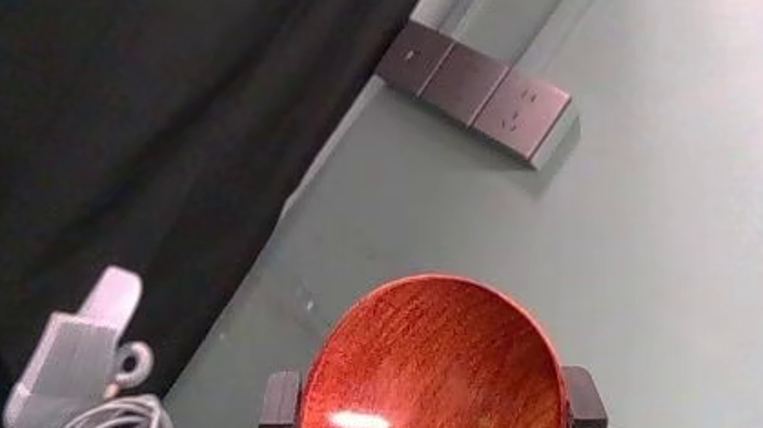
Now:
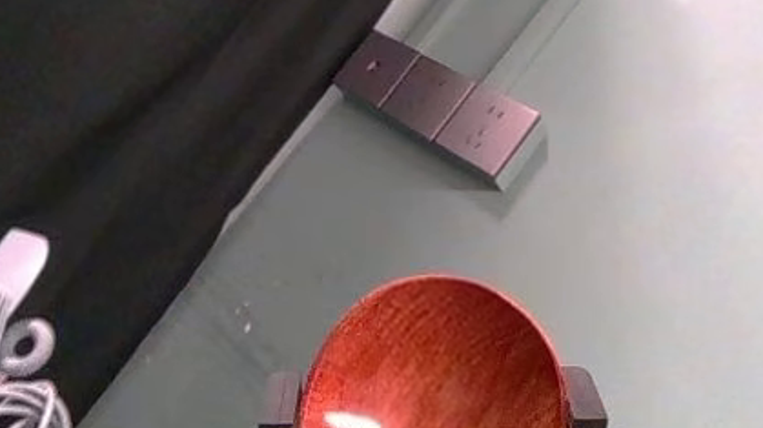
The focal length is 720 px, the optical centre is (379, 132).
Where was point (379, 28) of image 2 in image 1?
[415, 17]
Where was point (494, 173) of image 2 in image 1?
[529, 155]
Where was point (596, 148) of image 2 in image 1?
[627, 126]
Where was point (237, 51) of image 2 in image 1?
[283, 50]
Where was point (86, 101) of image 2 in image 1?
[150, 107]
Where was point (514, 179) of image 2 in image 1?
[549, 159]
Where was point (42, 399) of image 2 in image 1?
[149, 409]
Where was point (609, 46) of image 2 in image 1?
[637, 25]
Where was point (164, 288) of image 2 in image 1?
[232, 271]
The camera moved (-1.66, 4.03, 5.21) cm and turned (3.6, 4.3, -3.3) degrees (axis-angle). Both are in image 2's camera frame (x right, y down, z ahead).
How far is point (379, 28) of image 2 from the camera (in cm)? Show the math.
Same point in image 1: (415, 17)
Lens distortion: small
Without the rotation = (415, 17) rotated by (-3.6, -4.3, 3.3) degrees = (366, 64)
Disparity in y = 64 - 28 = 36 px
Pixels from centre = 64 - 132 = -68 px
Depth = (focal length × move down - pixels from centre × move ahead) / disparity = (720 × 4.03 - (-68) × 5.21) / 36 = (2901.6 - (-354.28)) / 36 = 3255.88 / 36 = 90.4 cm
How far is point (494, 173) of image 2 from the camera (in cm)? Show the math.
Same point in image 1: (529, 155)
Lens distortion: small
Without the rotation = (529, 155) rotated by (-3.6, -4.3, 3.3) degrees = (471, 207)
Disparity in y = 207 - 173 = 34 px
Pixels from centre = 207 - 132 = 75 px
Depth = (focal length × move down - pixels from centre × move ahead) / disparity = (720 × 4.03 - 75 × 5.21) / 34 = (2901.6 - 390.75) / 34 = 2510.85 / 34 = 73.8 cm
